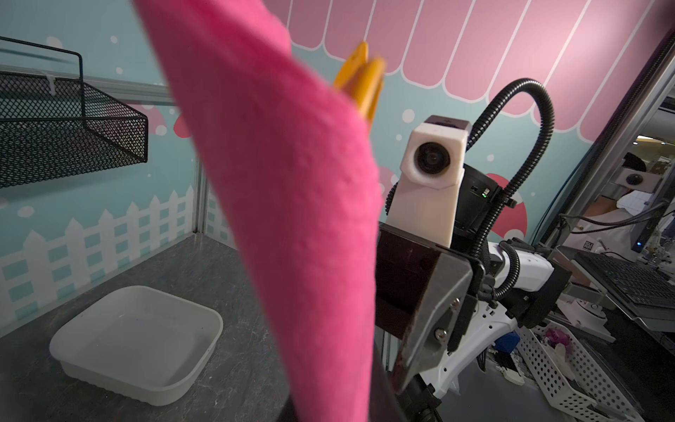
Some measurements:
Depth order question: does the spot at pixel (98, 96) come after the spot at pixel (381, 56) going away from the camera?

no

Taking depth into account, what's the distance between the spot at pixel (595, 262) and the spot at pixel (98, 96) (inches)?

42.2 inches

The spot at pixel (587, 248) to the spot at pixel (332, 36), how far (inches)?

31.6 inches

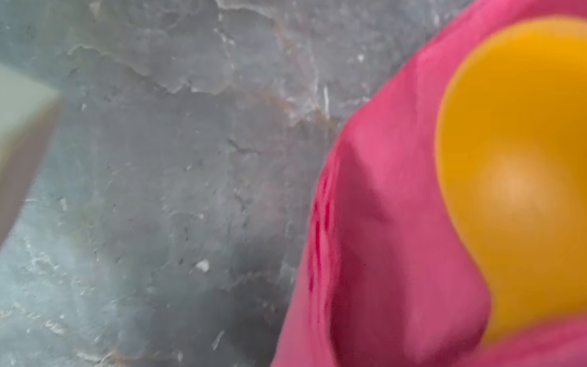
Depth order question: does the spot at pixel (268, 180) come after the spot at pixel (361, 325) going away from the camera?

yes

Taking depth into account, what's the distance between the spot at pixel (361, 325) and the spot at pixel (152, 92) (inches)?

3.3 inches

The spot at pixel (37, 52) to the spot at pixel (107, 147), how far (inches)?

1.7 inches

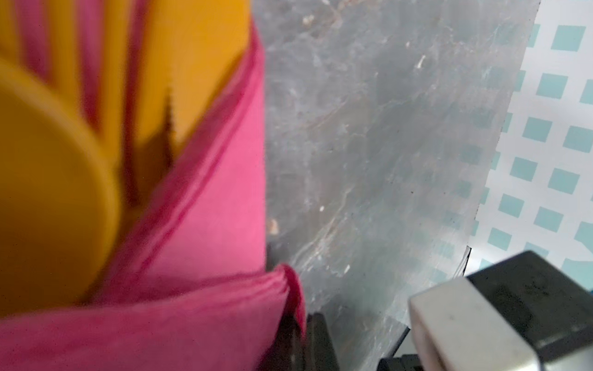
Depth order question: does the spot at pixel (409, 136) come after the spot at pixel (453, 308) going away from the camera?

yes

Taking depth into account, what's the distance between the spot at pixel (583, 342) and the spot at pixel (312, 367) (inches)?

2.6 inches

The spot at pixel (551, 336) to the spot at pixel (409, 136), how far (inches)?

3.8 inches

